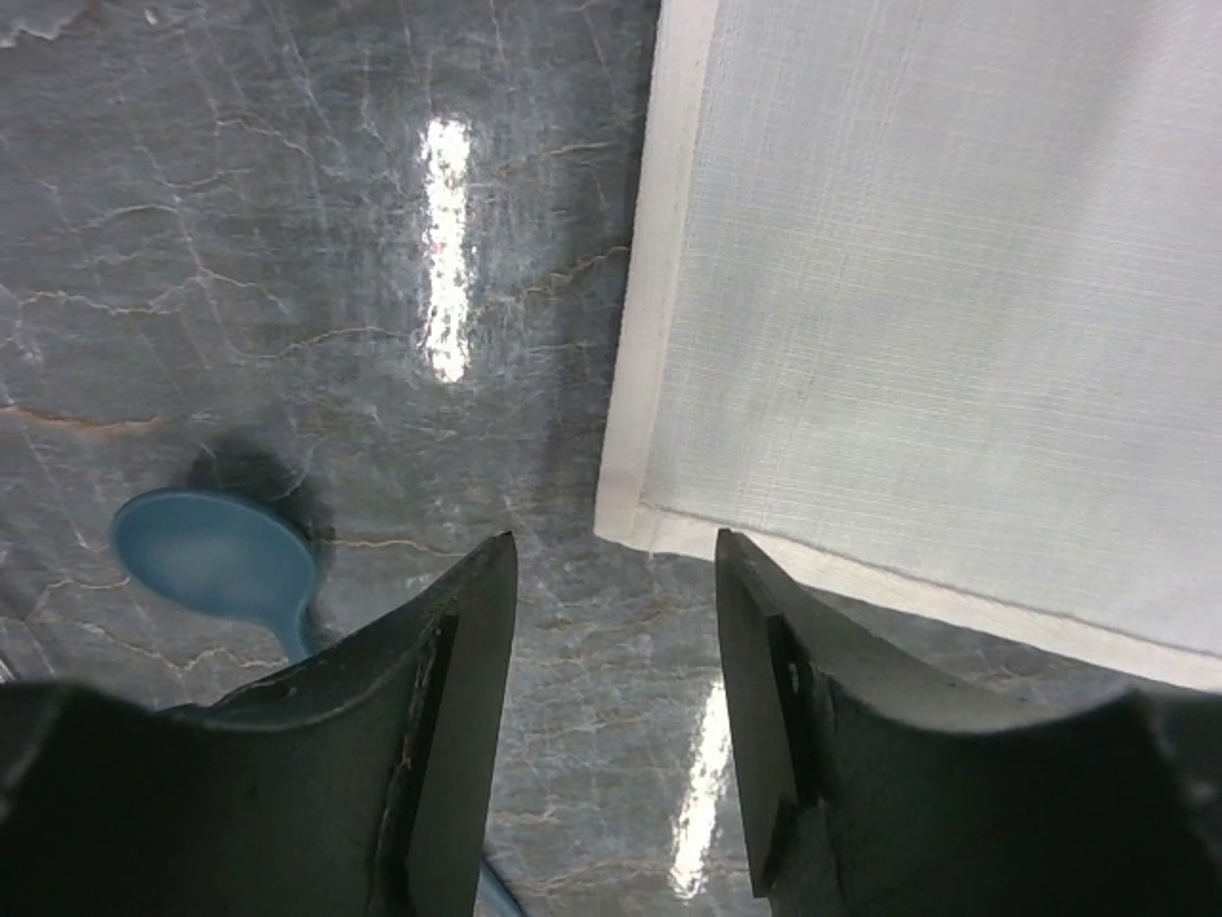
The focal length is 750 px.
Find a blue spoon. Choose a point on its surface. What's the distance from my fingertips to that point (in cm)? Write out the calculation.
Where the fingertips would meet: at (613, 555), depth ≈ 14.9 cm
Blue spoon: at (214, 553), depth ≈ 16.3 cm
Forward = object depth − fingertip depth = 16.3 − 14.9 = 1.4 cm
Right of the fingertips ≈ -8.8 cm
Down from the fingertips ≈ 0.1 cm
Total distance = √(forward² + right² + down²) = √(1.4² + (-8.8)² + 0.1²) = 8.9 cm
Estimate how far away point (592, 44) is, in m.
0.133
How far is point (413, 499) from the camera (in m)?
0.171
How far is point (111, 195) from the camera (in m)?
0.146
